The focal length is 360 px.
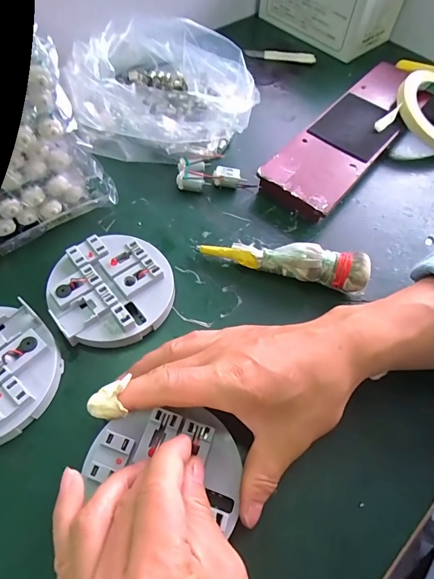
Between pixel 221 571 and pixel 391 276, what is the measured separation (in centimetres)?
27.7

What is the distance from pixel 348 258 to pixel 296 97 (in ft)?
0.962

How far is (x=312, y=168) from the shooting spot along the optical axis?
378mm

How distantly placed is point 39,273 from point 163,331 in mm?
143

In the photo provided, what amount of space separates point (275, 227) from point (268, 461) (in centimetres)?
22.3

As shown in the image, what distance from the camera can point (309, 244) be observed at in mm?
317

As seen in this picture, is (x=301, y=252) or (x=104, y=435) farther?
(x=301, y=252)

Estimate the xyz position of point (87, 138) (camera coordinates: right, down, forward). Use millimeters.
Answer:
(-144, -169, 407)

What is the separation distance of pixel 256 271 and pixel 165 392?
160 millimetres

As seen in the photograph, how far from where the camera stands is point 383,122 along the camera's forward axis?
41.1cm

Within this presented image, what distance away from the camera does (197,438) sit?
245 millimetres

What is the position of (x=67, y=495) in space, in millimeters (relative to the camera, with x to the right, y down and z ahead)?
(-80, 110, 195)

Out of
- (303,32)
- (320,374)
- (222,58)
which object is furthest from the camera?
(303,32)

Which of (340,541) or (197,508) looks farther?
(340,541)

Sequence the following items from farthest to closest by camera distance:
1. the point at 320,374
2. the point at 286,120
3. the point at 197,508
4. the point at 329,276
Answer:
the point at 286,120 > the point at 329,276 > the point at 320,374 > the point at 197,508

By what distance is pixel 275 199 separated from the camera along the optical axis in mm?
384

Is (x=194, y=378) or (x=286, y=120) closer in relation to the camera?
(x=194, y=378)

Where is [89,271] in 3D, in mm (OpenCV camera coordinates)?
(-108, -15, 306)

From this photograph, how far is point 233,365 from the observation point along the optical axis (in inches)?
8.99

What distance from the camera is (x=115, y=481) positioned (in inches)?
7.91

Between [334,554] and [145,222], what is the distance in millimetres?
355

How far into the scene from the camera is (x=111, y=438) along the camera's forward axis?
24.1 cm

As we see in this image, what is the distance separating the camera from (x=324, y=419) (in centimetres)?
23.3
